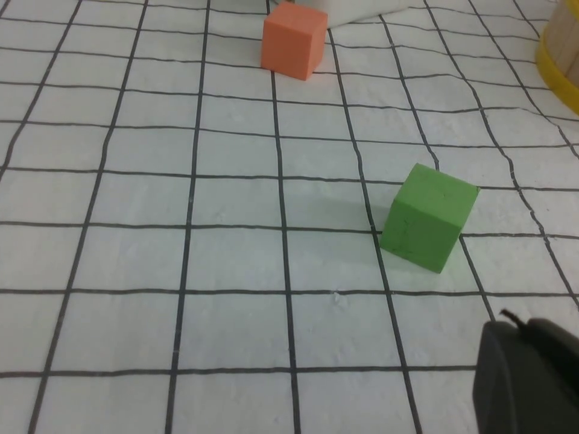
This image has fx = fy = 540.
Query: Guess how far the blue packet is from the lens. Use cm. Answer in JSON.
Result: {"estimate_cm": null}
